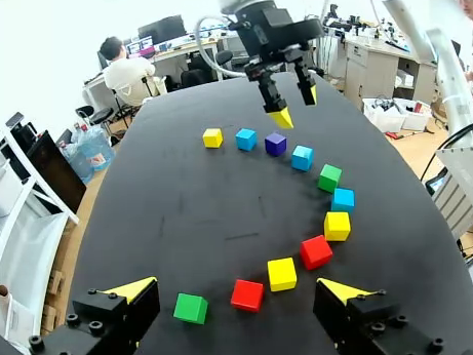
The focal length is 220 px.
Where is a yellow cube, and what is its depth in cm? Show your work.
Pixel: (281, 270)
Endpoints: (269, 276), (295, 272)
Size in pixels = sqrt((295 - 269)^2 + (276 - 272)^2) = 26 px
Real size: about 3.0 cm
Depth = focal length * real size / size in pixels = 220 * 3.0 / 26 = 25.4 cm
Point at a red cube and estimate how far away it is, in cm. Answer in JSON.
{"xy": [315, 249], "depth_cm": 24.7}
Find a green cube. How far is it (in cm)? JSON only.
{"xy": [190, 306], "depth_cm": 22.4}
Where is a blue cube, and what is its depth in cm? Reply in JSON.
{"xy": [302, 156], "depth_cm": 35.3}
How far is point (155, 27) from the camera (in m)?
2.005
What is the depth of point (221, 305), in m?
0.249
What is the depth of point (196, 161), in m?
0.433
